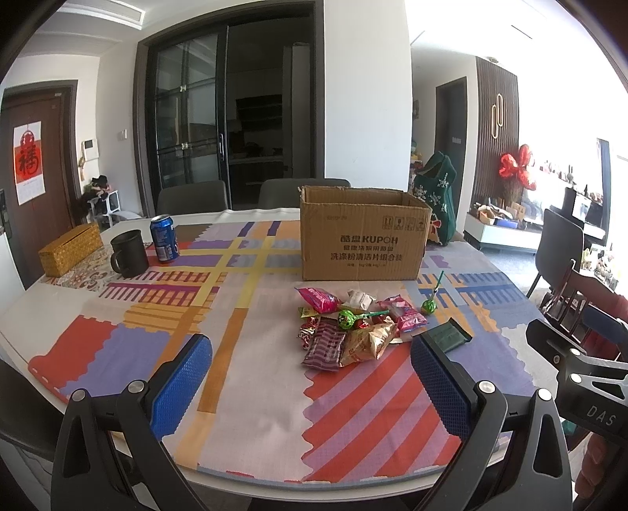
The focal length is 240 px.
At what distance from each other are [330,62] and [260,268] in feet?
4.877

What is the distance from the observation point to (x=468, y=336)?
0.291 metres

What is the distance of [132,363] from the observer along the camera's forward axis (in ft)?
0.839

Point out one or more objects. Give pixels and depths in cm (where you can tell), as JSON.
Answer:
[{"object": "black mug", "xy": [128, 258], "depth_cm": 43.9}, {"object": "woven box", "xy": [71, 254]}, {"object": "blue can", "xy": [164, 238], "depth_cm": 49.1}, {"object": "open cardboard box", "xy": [363, 236], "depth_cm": 39.9}]

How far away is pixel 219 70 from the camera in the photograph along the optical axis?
123.2cm

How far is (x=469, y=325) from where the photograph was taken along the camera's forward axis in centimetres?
32.6

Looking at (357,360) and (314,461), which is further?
(357,360)

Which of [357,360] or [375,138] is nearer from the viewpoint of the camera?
[357,360]

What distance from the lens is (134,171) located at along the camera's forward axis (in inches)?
59.29

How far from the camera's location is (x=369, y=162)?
1477 millimetres

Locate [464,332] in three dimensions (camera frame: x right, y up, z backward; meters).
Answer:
(0.228, -0.097, -0.298)

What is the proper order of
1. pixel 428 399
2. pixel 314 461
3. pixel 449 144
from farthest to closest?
pixel 449 144, pixel 428 399, pixel 314 461

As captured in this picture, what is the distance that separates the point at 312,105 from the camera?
1.360m

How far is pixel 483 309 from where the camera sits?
356 mm

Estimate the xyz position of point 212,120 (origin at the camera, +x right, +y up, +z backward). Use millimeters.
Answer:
(-743, 1102, -1455)

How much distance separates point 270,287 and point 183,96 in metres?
1.877

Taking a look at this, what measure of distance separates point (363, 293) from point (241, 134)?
12.262 feet

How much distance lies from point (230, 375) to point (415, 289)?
34.5 centimetres
